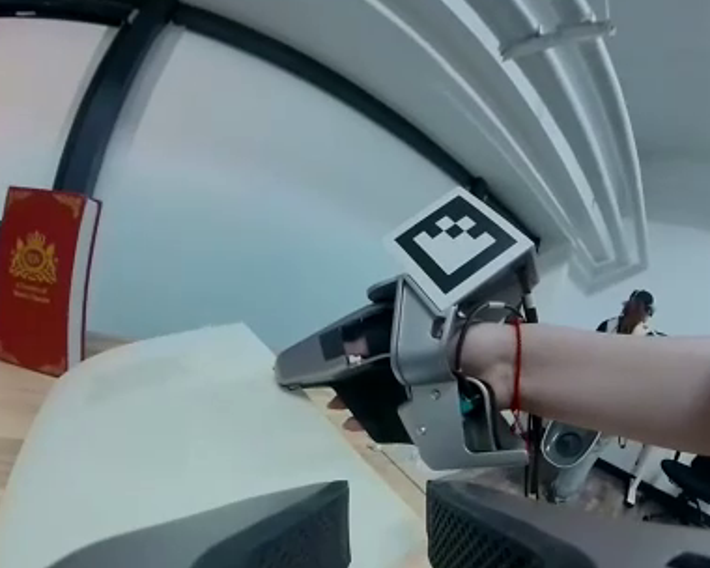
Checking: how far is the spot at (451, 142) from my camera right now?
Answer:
Along the camera's viewing axis, the spot at (451, 142) is 132.1 centimeters out.
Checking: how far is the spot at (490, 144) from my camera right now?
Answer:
Along the camera's viewing axis, the spot at (490, 144) is 121.4 centimeters out.
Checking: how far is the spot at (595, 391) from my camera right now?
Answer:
Along the camera's viewing axis, the spot at (595, 391) is 12.0 centimeters out.
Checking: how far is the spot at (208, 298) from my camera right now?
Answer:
Along the camera's viewing axis, the spot at (208, 298) is 101.4 centimeters out.
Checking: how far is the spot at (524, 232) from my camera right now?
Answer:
Along the camera's viewing axis, the spot at (524, 232) is 186.1 centimeters out.
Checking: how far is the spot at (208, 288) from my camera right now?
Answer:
Along the camera's viewing axis, the spot at (208, 288) is 101.2 centimeters out.
